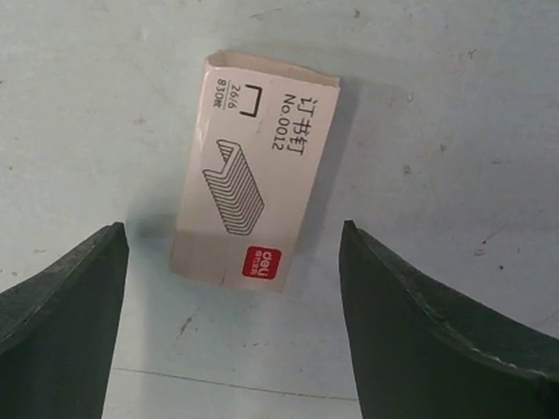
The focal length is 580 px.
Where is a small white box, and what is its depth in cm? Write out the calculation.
Pixel: (268, 99)
Edges: (190, 161), (312, 185)
Apparent size = √((312 − 190)² + (185 − 161)²) = 124 px
Real size ≈ 2.9 cm
Depth = focal length × real size / apparent size = 580 × 2.9 / 124 = 13.6 cm
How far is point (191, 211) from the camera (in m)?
0.137
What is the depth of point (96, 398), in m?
0.118
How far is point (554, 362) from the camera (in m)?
0.066
